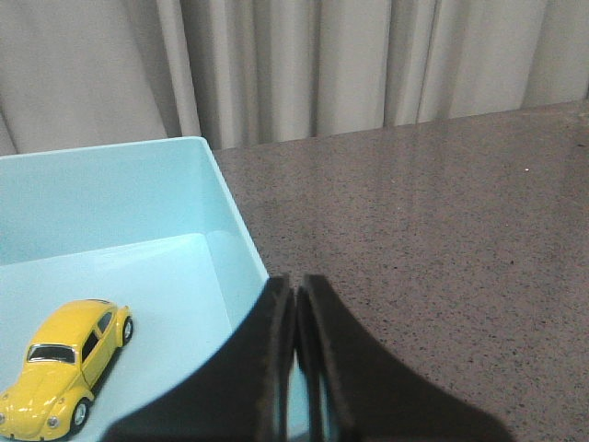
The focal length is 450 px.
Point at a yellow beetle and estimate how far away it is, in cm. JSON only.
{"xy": [72, 347], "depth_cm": 27.2}
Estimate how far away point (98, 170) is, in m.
0.40
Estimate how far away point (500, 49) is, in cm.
81.7
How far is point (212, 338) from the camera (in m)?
0.33
